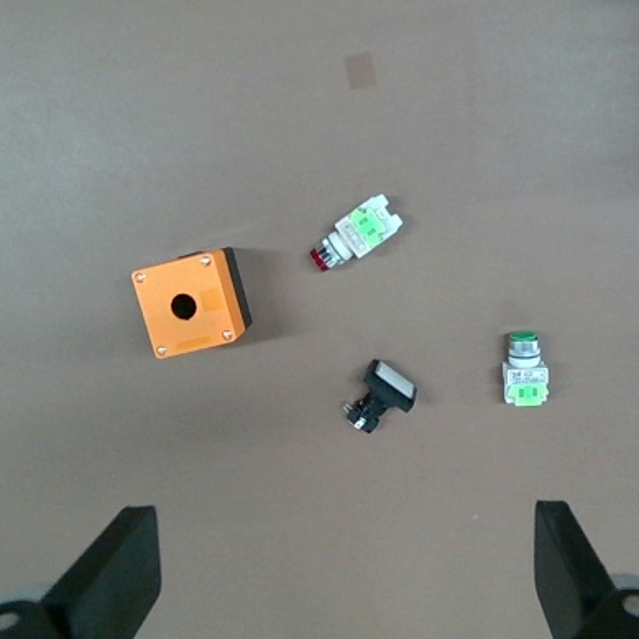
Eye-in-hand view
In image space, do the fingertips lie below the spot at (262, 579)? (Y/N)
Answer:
N.
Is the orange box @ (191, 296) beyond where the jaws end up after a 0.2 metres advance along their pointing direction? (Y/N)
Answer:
Y.
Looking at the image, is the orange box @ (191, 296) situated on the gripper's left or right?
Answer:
Left.
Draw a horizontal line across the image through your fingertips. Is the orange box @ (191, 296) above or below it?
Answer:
Above.
